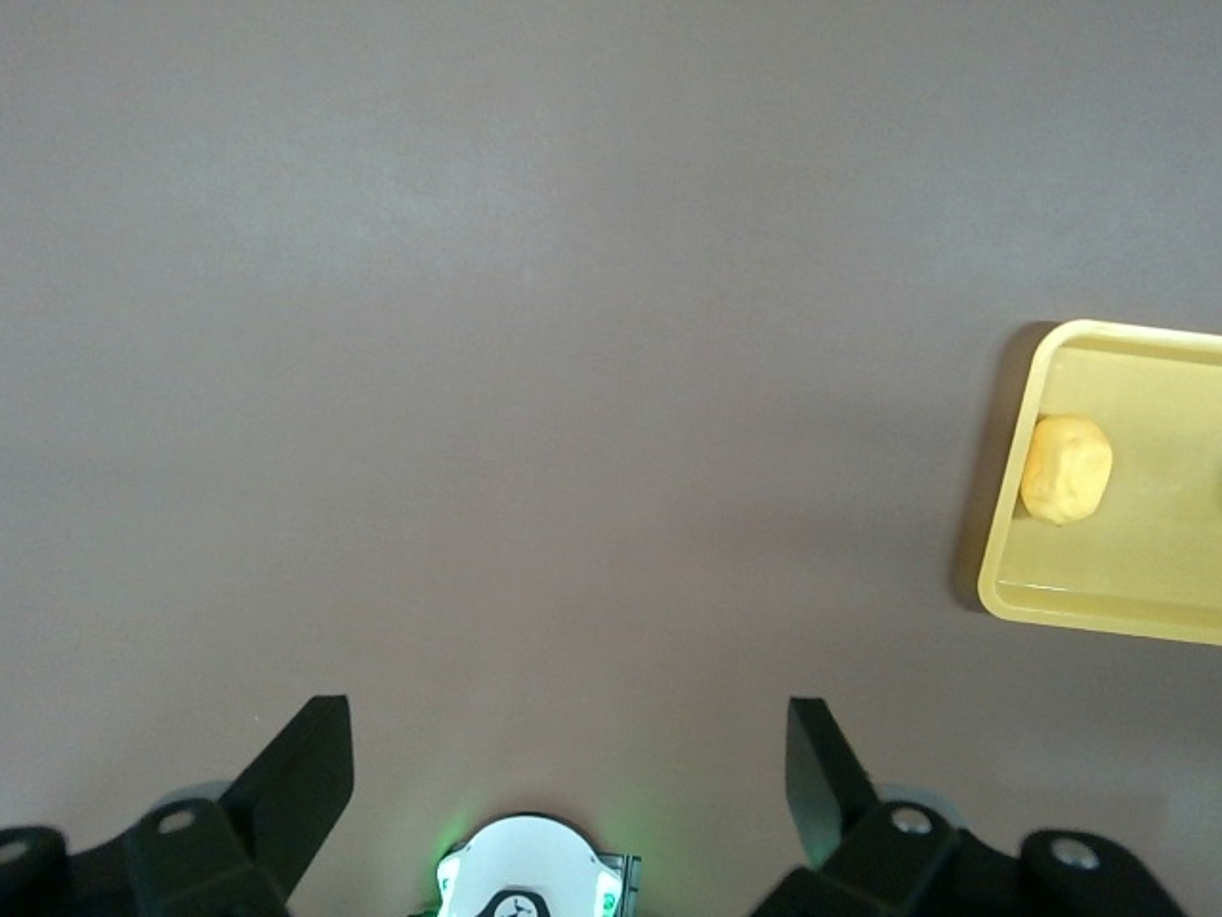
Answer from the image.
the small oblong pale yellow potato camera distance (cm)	60.0
